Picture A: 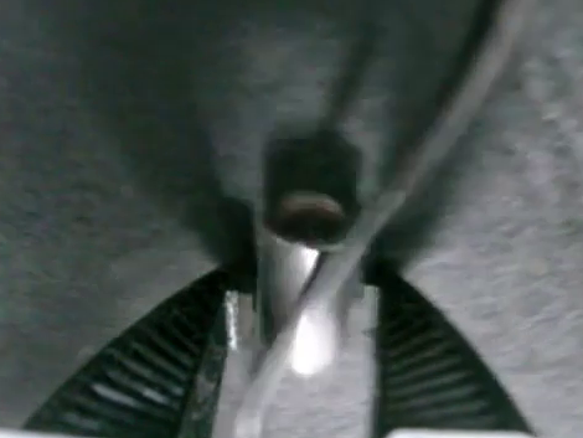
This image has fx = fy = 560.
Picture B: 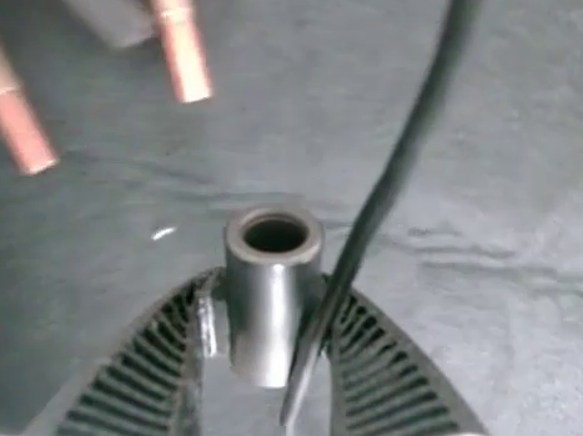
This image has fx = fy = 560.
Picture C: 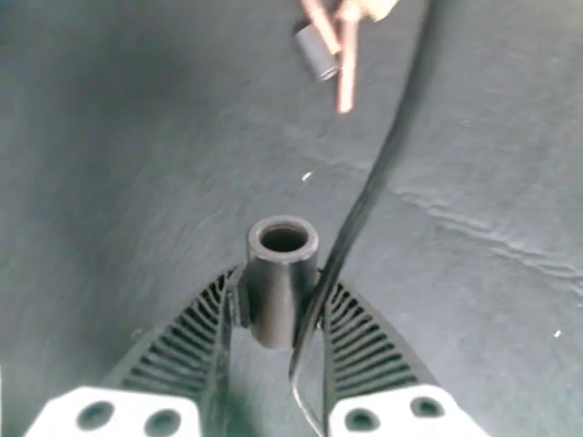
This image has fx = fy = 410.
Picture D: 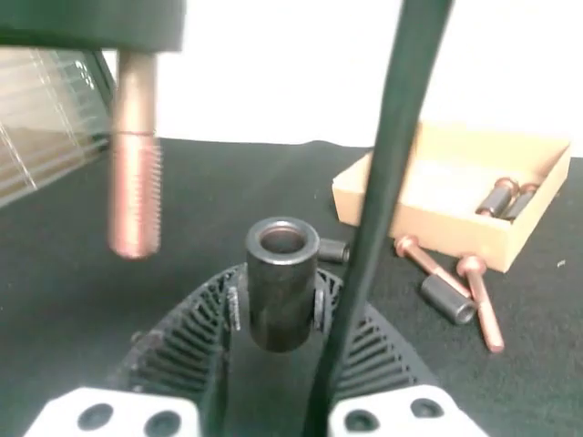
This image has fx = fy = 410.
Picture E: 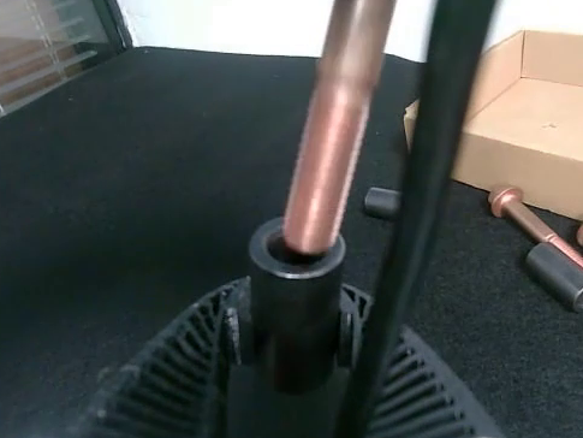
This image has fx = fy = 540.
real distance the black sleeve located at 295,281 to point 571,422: 6 inches
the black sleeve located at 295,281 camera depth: 4 inches
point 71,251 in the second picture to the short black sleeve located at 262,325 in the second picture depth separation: 4 inches
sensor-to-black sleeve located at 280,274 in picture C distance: 4 inches
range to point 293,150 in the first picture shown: 4 inches
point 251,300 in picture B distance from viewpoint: 4 inches
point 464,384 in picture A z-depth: 4 inches
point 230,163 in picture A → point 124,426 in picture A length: 2 inches
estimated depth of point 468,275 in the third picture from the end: 11 inches
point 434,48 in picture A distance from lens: 4 inches
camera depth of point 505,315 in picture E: 10 inches
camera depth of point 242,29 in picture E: 23 inches
